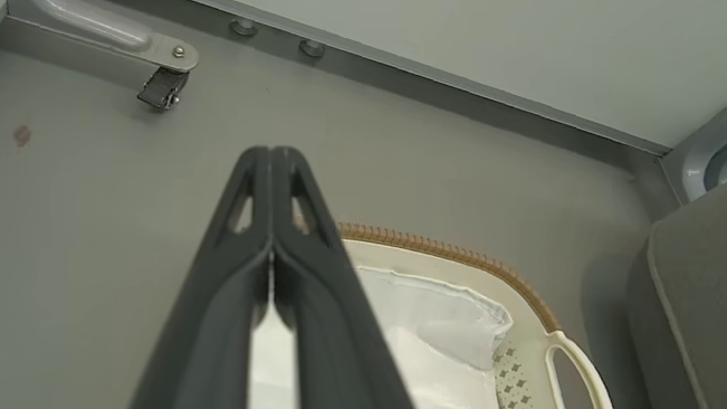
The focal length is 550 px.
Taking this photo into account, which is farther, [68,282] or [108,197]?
[108,197]

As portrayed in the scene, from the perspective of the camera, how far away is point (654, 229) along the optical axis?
0.68 metres

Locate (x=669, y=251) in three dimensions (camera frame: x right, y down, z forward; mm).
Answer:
(314, 46, 640)

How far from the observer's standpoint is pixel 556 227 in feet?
2.60

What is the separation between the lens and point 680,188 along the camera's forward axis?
34.74 inches

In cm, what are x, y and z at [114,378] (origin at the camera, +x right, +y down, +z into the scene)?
(-20.7, 14.7, 44.7)

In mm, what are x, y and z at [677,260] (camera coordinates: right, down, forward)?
(314, 54, 626)

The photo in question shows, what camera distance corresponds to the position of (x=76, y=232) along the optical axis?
491mm

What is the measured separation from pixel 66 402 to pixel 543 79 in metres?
0.68

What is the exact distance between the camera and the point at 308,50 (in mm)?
769

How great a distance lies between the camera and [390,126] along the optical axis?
76.4 centimetres

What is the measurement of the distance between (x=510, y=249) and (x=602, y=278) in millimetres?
136

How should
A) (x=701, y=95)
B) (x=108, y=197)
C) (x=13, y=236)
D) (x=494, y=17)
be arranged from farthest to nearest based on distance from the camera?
(x=701, y=95)
(x=494, y=17)
(x=108, y=197)
(x=13, y=236)

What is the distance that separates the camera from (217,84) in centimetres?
66.8

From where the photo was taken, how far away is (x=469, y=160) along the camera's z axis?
2.612 ft

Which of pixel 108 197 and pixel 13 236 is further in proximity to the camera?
pixel 108 197

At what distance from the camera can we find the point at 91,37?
524mm

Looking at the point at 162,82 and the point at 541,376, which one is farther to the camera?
the point at 162,82

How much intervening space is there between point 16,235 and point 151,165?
6.09 inches

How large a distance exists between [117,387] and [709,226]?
57.9 cm

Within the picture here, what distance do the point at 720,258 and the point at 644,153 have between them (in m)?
0.40

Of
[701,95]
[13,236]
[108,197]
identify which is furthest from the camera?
[701,95]

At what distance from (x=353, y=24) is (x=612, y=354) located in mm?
498
